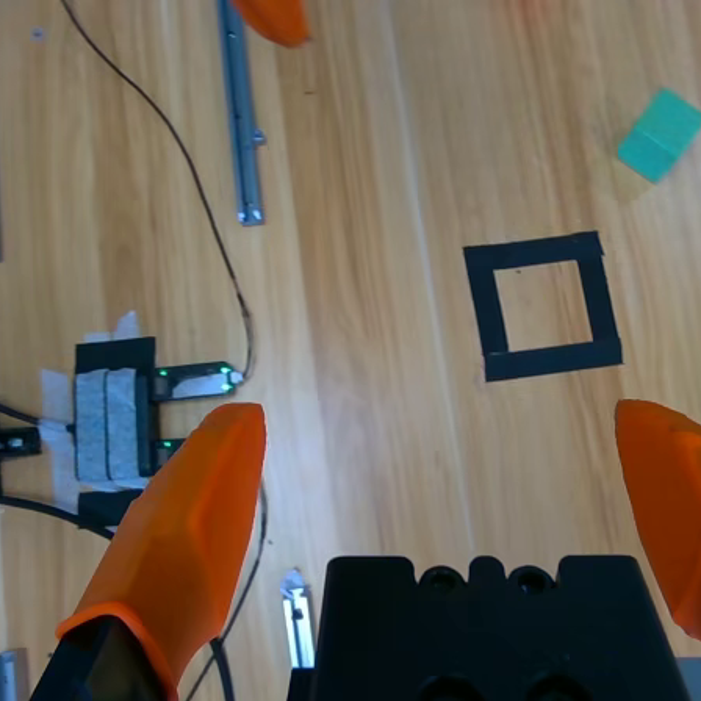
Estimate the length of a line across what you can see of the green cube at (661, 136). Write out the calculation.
Real size ≈ 3.7 cm
Opposite edges: (639, 120), (682, 151)
Size in the image = √((682 - 639)² + (151 - 120)²) = 53 px
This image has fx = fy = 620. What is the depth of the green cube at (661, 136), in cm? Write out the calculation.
Depth = focal length · real size / size in the image = 620 · 3.7 / 53 = 43.3 cm
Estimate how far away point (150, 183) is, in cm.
44.9
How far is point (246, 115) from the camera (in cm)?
44.7
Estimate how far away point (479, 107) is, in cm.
46.8
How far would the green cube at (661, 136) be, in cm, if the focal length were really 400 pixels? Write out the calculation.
Depth = focal length · real size / size in the image = 400 · 3.7 / 53 = 27.9 cm
